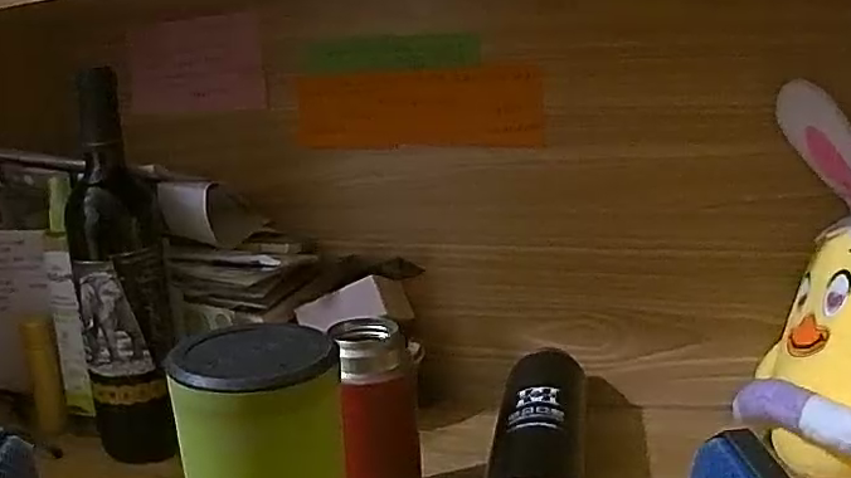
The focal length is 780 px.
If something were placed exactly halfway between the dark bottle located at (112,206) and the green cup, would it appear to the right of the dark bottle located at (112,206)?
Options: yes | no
yes
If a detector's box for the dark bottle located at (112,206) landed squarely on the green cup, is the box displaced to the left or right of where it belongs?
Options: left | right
right
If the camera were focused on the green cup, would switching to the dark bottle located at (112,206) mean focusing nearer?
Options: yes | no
no
